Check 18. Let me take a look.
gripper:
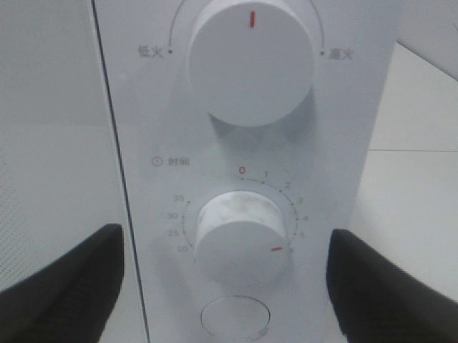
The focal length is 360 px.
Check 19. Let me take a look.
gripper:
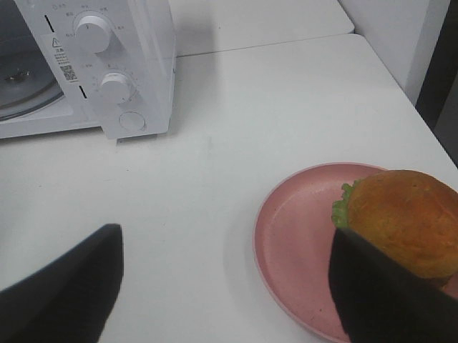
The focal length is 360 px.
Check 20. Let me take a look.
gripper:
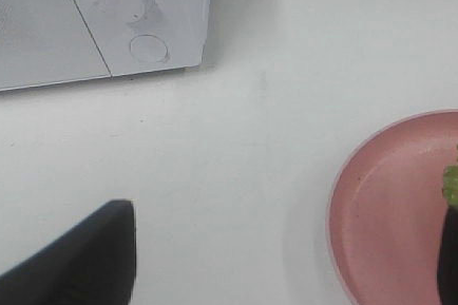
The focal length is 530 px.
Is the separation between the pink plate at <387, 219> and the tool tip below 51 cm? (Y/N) Y.
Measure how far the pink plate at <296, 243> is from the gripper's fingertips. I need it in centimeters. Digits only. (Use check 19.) 27.9
